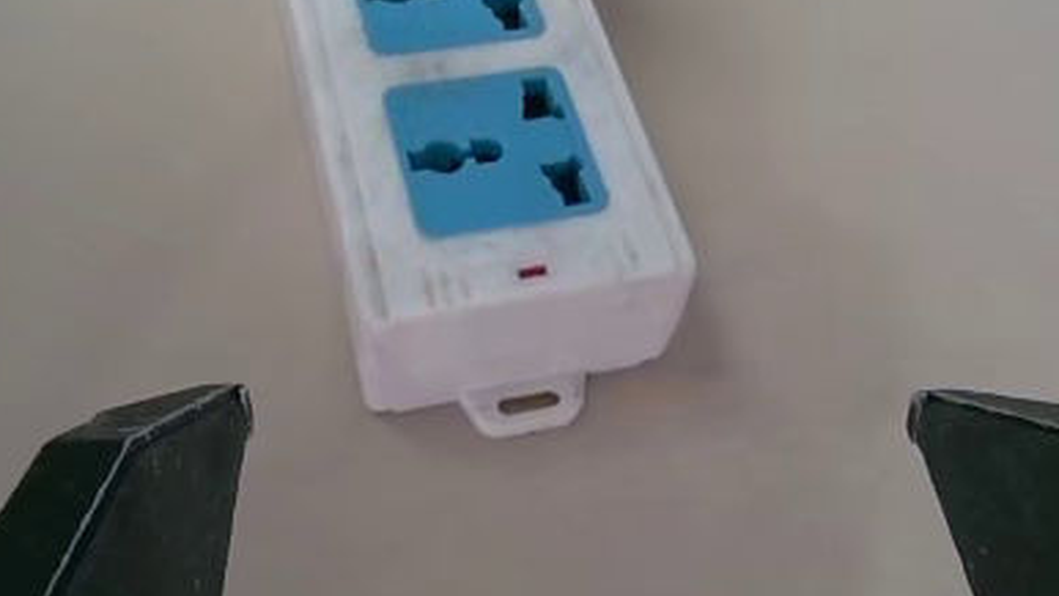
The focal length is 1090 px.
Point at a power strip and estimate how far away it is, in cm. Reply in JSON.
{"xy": [517, 254], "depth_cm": 17.3}
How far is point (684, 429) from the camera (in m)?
0.196
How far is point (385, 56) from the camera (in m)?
0.193
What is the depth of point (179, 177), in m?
0.218
